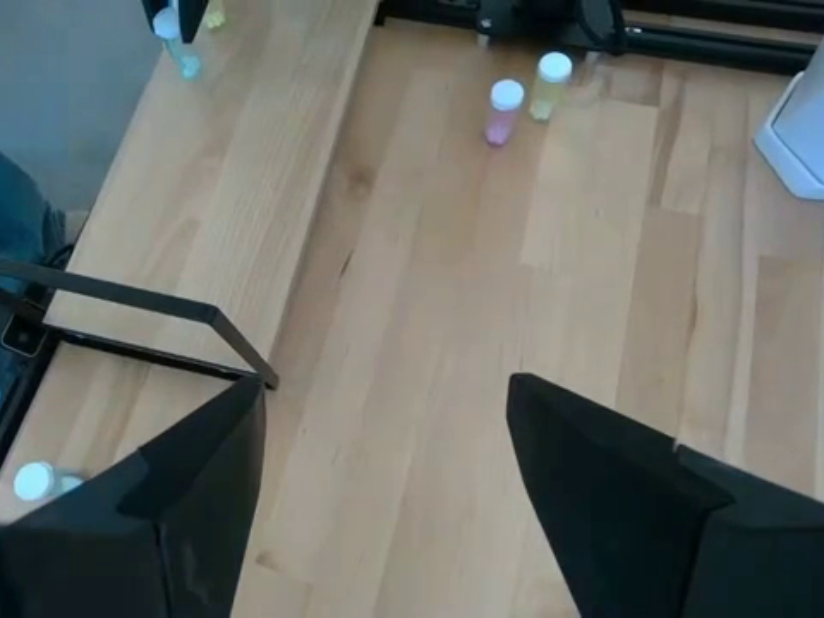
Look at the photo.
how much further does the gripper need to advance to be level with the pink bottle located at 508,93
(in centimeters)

40.9

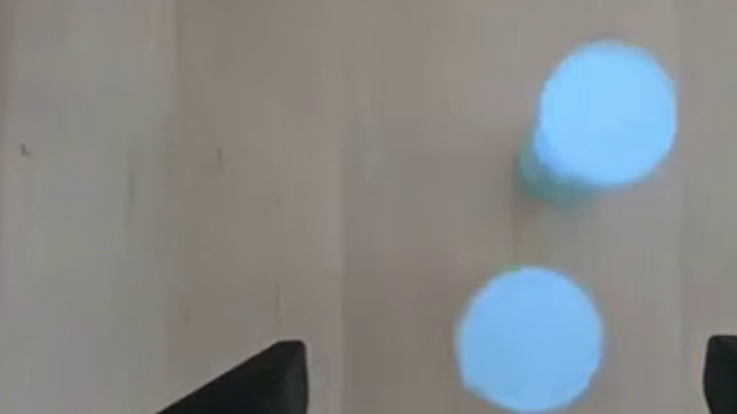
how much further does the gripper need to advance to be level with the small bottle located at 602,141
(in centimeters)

3.2

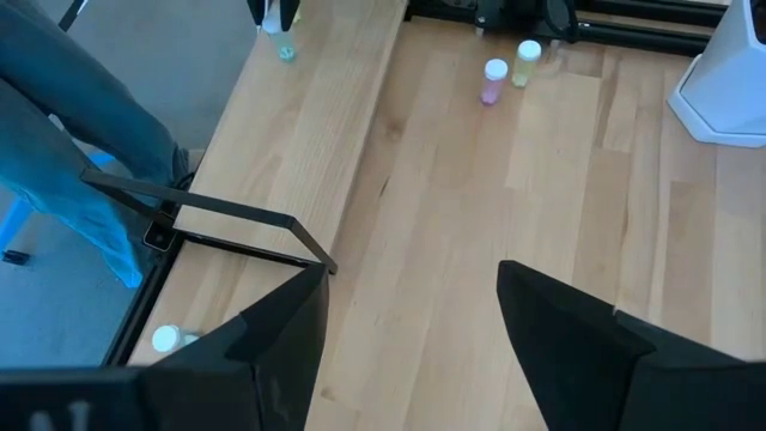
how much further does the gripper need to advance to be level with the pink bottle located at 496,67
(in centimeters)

41.0

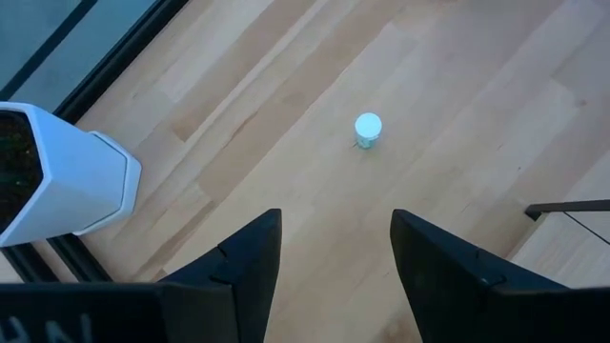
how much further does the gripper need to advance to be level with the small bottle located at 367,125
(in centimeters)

21.6

